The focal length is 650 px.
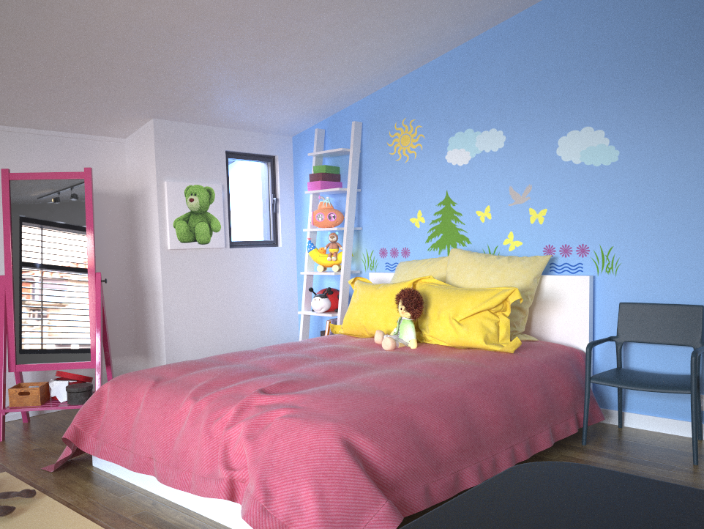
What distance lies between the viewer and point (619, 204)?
3442 mm

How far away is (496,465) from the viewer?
8.42 feet

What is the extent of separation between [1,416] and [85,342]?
1.90 feet

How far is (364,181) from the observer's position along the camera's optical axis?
4.61m

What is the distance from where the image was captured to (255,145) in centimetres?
482

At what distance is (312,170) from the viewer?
4763mm

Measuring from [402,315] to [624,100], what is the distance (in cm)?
159

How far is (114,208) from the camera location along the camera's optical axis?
438 cm

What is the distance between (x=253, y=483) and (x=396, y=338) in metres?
1.53

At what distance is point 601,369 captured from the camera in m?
3.53

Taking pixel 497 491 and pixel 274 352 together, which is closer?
pixel 497 491

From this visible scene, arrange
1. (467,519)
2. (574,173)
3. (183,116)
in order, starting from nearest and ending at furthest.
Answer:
1. (467,519)
2. (574,173)
3. (183,116)

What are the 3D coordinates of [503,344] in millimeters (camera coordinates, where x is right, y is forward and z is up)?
(758, 3245, -403)

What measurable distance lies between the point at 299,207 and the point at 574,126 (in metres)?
2.21

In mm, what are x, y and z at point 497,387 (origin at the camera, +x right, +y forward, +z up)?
(626, 2777, -529)

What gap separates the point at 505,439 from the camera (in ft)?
8.72

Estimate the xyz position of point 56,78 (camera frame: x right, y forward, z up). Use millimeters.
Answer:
(-1545, 3433, 968)

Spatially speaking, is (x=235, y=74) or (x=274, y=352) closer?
(x=274, y=352)

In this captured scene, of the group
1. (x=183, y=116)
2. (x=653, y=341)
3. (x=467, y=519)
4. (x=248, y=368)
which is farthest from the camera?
(x=183, y=116)

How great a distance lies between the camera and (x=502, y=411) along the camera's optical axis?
106 inches

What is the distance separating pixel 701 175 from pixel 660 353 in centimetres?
90

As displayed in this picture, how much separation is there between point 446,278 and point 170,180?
6.25 feet

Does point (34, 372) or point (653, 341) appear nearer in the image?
point (653, 341)
